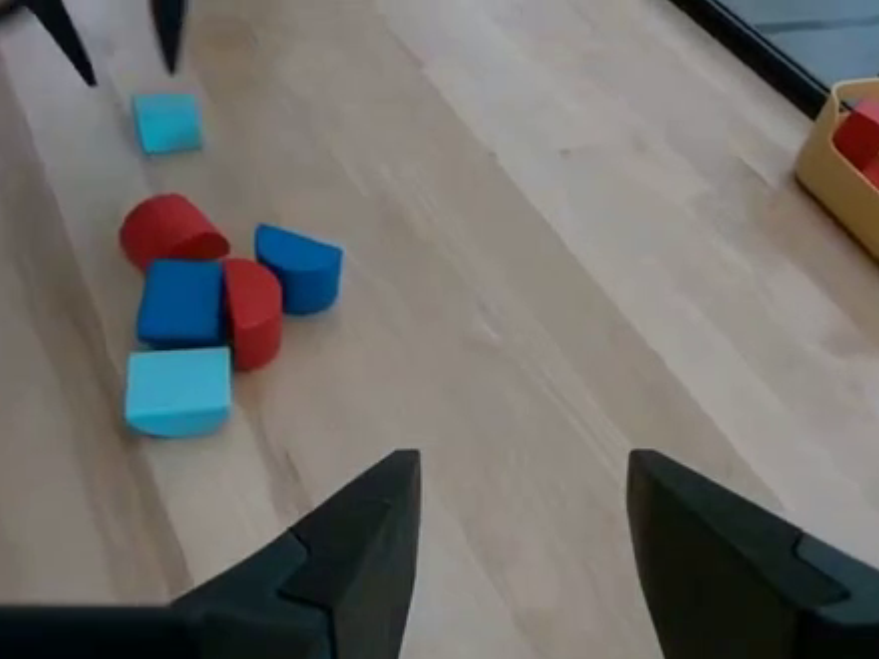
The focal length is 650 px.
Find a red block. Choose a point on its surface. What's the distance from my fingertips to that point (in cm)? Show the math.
Where the fingertips would meet: pixel (524, 472), depth ~ 10.9 cm
Red block: pixel (251, 281), depth ~ 26.4 cm
Forward = object depth - fingertip depth = 26.4 - 10.9 = 15.5 cm
Right of the fingertips ~ -9.6 cm
Down from the fingertips ~ -5.1 cm
Total distance = sqrt(forward**2 + right**2 + down**2) = sqrt(15.5**2 + (-9.6)**2 + (-5.1)**2) = 18.9 cm
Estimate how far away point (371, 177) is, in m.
0.36
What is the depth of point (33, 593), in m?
0.21
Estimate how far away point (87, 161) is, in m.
0.32
